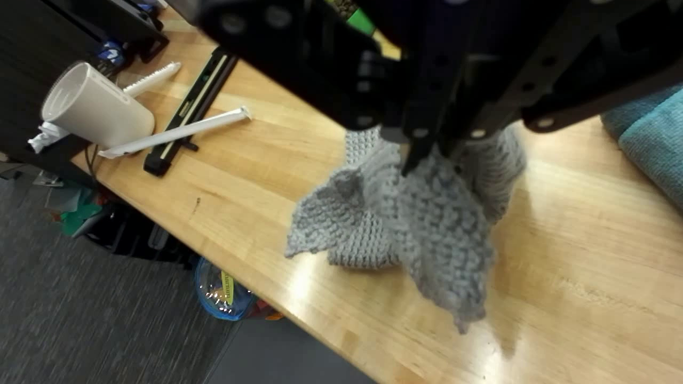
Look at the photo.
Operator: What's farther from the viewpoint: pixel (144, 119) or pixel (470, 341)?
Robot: Pixel (144, 119) is further away.
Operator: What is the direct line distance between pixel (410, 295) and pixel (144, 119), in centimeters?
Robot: My estimate is 42.0 cm.
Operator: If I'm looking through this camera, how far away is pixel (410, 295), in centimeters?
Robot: About 26.1 cm.
